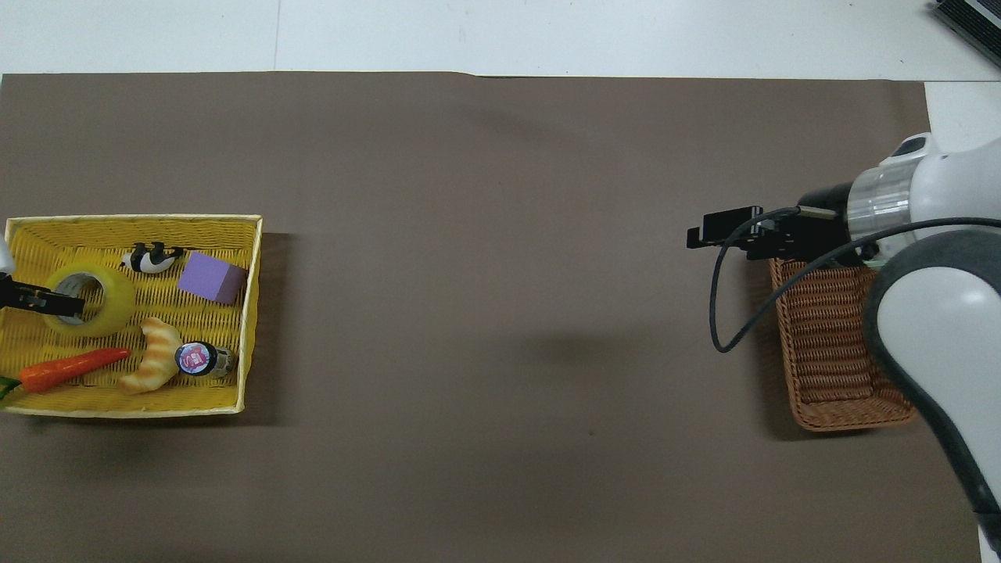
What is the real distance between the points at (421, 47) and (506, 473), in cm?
73.5
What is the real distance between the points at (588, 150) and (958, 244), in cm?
64.6
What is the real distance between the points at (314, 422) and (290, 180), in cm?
40.0
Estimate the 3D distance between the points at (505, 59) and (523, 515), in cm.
76.0
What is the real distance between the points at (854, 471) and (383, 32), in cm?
106.7
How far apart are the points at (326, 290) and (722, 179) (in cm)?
68.7
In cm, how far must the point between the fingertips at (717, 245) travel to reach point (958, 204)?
24.8
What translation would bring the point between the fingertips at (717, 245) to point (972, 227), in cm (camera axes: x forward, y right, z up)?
-24.4, 7.6, -0.5
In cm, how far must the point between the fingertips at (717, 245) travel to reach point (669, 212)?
30.1
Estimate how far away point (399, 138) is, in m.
0.916
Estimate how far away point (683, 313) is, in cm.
88.1
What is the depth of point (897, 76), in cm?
93.2
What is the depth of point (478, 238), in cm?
88.9
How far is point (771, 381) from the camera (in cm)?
85.9
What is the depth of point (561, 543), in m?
0.826
